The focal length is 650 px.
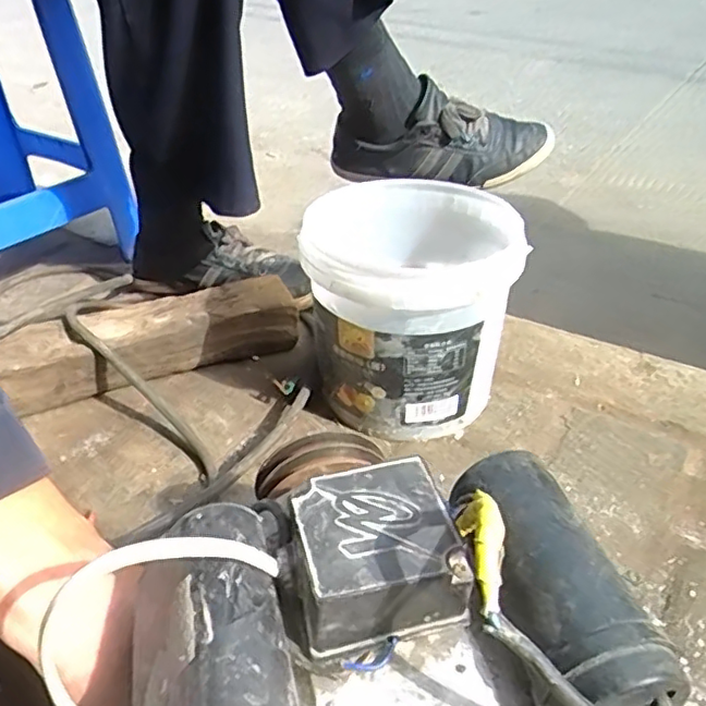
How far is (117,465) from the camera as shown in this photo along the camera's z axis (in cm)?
61.6

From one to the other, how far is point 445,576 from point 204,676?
102mm

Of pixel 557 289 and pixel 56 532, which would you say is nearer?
pixel 56 532

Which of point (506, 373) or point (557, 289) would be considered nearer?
point (506, 373)

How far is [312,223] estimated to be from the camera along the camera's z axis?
58.7 cm

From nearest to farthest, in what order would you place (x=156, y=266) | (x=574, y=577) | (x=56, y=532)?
(x=574, y=577)
(x=56, y=532)
(x=156, y=266)

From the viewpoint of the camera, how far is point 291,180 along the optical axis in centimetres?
180.4

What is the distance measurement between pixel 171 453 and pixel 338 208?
0.287 m

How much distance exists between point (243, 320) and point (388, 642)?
47.7cm

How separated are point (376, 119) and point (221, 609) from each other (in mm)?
663

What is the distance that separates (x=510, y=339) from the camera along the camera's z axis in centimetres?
78.6

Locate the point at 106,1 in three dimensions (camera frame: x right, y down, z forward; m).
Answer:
(-0.230, -0.328, 0.605)

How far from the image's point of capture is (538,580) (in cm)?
27.2

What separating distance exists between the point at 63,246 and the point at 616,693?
3.367 ft

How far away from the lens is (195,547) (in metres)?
0.260

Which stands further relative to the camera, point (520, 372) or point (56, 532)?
point (520, 372)

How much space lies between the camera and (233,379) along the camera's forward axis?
724 mm

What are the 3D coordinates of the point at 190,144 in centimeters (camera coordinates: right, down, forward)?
(-17.2, -22.0, 68.5)

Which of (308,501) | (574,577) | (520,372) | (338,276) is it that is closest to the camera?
(574,577)

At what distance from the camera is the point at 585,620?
25.4 centimetres

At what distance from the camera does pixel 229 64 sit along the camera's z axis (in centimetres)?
62.8

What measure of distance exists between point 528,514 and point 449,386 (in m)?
0.307

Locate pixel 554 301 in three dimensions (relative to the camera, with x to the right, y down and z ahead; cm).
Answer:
(38.1, -9.8, 122.7)
